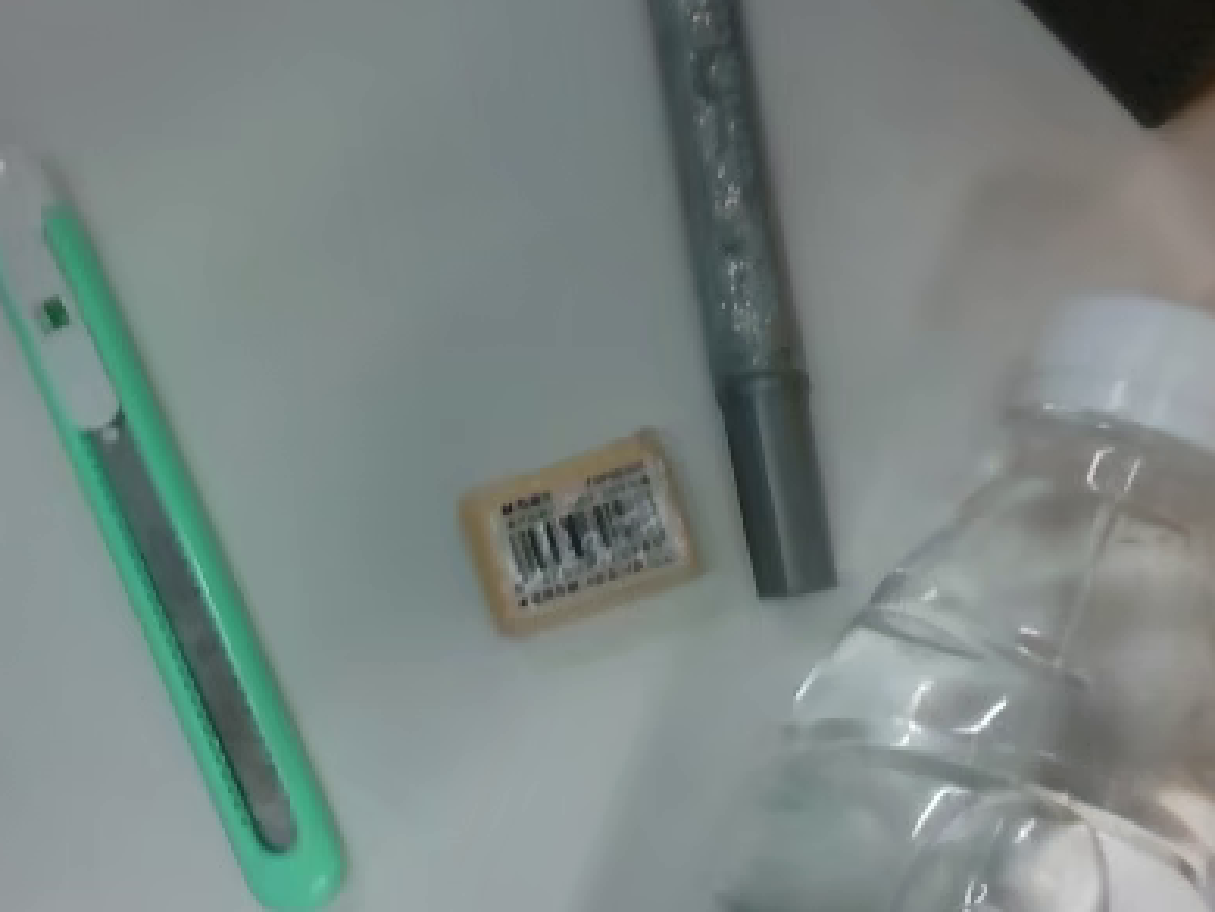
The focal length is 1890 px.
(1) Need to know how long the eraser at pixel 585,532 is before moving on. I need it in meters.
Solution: 0.032 meters
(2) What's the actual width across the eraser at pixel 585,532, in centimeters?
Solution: 2.3 centimeters
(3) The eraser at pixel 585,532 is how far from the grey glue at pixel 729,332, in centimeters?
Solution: 3.7 centimeters
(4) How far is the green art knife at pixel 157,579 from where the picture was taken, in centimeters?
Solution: 29.5 centimeters
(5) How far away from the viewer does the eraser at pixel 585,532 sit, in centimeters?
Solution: 28.1 centimeters
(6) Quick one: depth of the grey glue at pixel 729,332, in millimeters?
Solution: 282 millimeters
